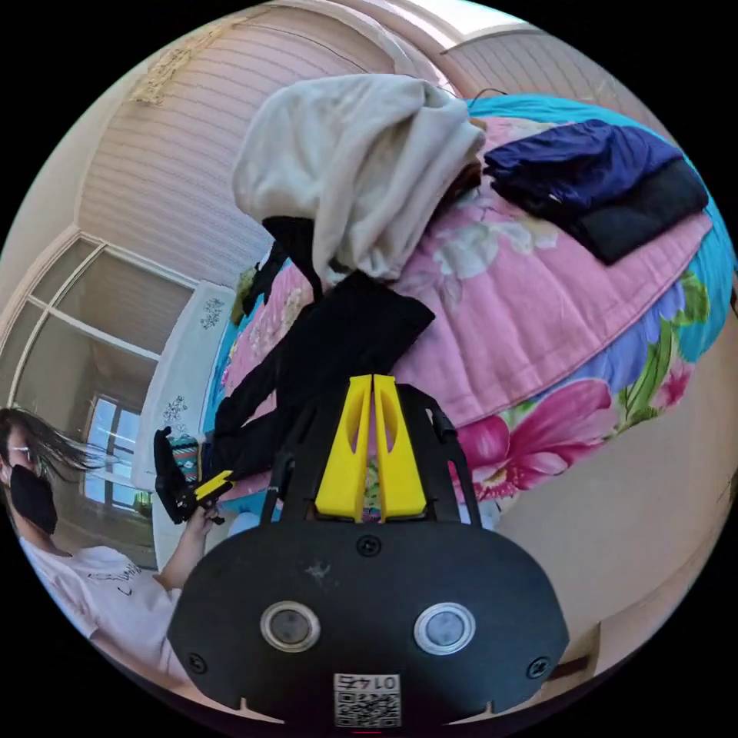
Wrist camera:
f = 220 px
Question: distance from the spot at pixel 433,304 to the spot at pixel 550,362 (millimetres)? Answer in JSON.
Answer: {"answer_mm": 115}

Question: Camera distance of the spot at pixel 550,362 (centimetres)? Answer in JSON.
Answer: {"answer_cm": 11.6}

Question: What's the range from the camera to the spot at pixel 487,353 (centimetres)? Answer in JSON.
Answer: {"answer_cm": 14.9}

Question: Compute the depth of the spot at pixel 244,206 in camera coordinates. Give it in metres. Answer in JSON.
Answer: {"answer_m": 0.215}

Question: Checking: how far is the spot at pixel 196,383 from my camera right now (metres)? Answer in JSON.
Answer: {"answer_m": 1.113}

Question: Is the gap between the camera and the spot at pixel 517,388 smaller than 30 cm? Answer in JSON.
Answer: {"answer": true}

